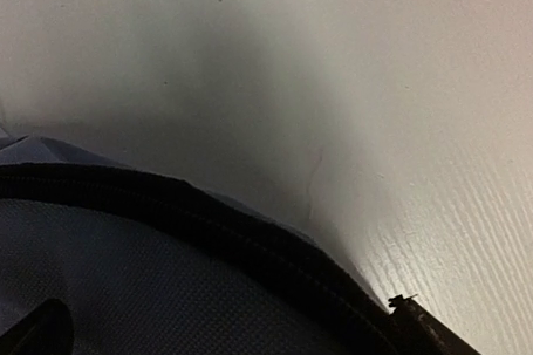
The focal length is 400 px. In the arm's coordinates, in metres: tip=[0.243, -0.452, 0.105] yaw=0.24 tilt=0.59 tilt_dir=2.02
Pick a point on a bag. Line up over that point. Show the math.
Bag: pixel (195, 304)
Going straight down, the gripper lands at: (235, 322)
Gap right in the image ≈ -0.007 m
Gap up in the image ≈ 0.008 m
Image right, in the arm's axes = (cos(yaw), sin(yaw)) = (cos(0.24), sin(0.24)) = (0.971, 0.238)
Image up, in the arm's axes = (-sin(yaw), cos(yaw)) = (-0.238, 0.971)
Move = gap right × image right + gap up × image up = -0.007 × (0.971, 0.238) + 0.008 × (-0.238, 0.971) = (-0.009, 0.006) m
New position = tip + move = (0.243, -0.452) + (-0.009, 0.006) = (0.234, -0.446) m
Length of the move = √((-0.009)² + 0.006²) = 0.011 m
Already lined up (within 0.02 m)? 0.011 < 0.02, so yes
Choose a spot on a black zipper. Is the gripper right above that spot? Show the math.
Black zipper: pixel (262, 250)
Going straight down, the gripper lands at: (235, 322)
Gap right in the image ≈ 0.009 m
Gap up in the image ≈ 0.023 m
Image right, in the arm's axes = (cos(yaw), sin(yaw)) = (cos(0.24), sin(0.24)) = (0.971, 0.238)
Image up, in the arm's axes = (-sin(yaw), cos(yaw)) = (-0.238, 0.971)
Move = gap right × image right + gap up × image up = 0.009 × (0.971, 0.238) + 0.023 × (-0.238, 0.971) = (0.003, 0.024) m
New position = tip + move = (0.243, -0.452) + (0.003, 0.024) = (0.246, -0.428) m
Length of the move = √(0.003² + 0.024²) = 0.024 m
Lined up (within 0.02 m)? 0.024 ≥ 0.02, so no
